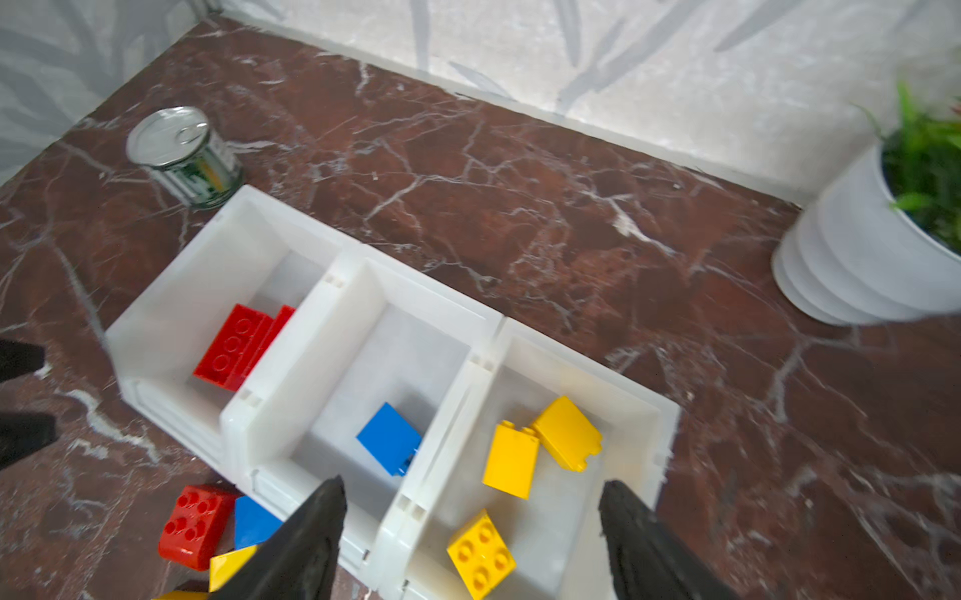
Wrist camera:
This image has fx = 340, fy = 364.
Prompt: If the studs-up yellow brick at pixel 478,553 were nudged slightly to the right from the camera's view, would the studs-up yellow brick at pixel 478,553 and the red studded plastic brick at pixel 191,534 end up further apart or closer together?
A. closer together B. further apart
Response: B

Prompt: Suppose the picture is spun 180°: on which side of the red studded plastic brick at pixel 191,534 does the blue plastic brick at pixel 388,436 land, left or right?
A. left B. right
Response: A

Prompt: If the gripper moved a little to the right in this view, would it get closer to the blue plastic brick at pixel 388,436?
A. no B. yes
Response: A

